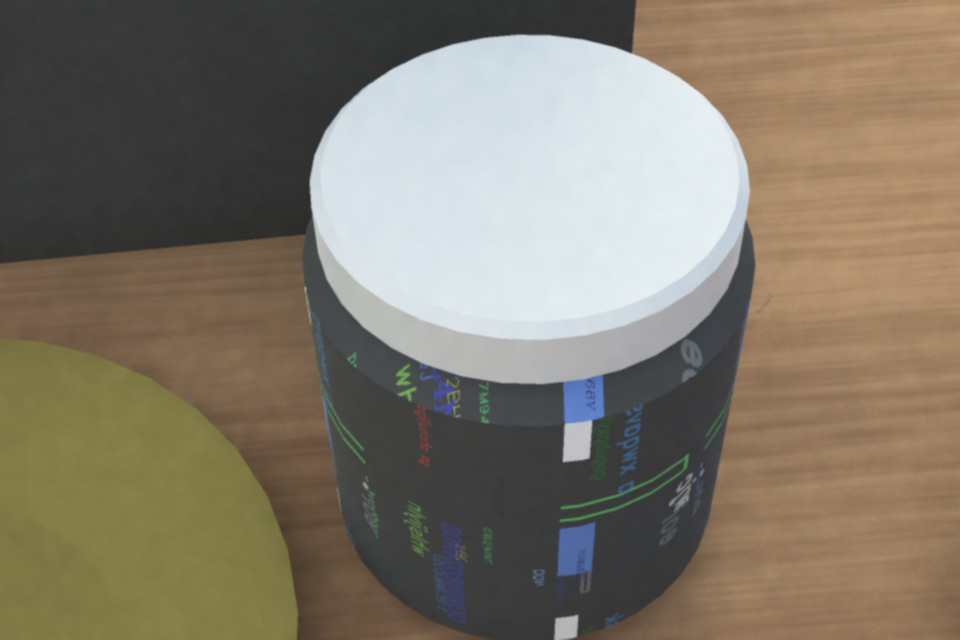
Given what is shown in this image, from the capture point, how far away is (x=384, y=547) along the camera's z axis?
0.923 ft

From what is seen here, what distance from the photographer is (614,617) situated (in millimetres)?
287

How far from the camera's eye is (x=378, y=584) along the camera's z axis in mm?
303

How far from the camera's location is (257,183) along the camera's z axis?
0.356 m

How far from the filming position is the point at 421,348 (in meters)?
0.229

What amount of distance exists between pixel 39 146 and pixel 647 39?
18.1 centimetres

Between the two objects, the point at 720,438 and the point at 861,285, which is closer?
the point at 720,438

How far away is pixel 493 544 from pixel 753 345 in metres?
0.112

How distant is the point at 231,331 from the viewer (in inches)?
13.79

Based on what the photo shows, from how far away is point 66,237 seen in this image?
0.363 metres

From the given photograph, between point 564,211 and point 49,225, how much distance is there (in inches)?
6.84

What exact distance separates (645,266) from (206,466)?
0.396 feet

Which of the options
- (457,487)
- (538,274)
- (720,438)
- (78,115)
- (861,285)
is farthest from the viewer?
(861,285)

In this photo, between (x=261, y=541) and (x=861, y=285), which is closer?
(x=261, y=541)

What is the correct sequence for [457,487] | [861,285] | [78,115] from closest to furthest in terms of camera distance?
[457,487], [78,115], [861,285]

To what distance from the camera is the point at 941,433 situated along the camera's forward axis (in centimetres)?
32.6

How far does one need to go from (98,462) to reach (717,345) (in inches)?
5.69

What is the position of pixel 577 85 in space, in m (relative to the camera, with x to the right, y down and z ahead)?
(0.018, -0.042, 0.257)

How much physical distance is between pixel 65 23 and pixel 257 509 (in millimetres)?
116

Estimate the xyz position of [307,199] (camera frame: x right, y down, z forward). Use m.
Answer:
(-0.044, -0.031, 0.362)

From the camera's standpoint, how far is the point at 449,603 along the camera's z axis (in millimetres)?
281

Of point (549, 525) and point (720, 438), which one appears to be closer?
point (549, 525)

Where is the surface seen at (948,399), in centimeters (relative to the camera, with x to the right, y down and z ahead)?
(11.0, 1.9, 33.3)
